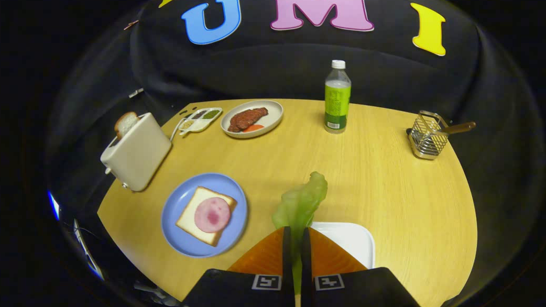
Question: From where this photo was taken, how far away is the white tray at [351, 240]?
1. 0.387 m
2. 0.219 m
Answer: 2

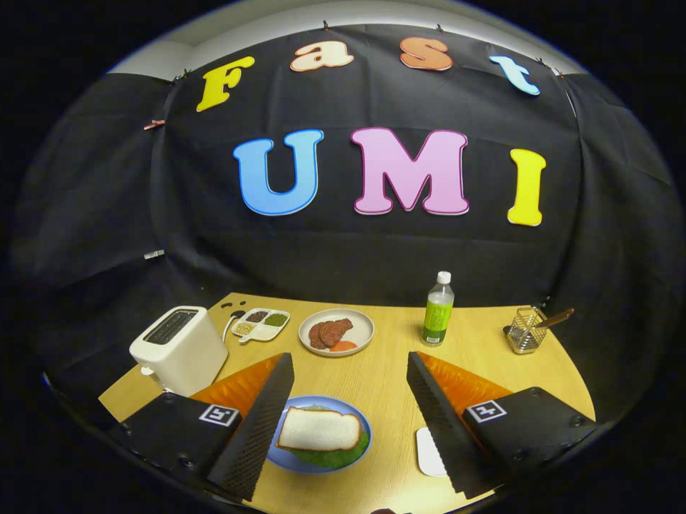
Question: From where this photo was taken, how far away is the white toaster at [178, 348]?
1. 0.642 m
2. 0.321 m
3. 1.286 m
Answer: 2

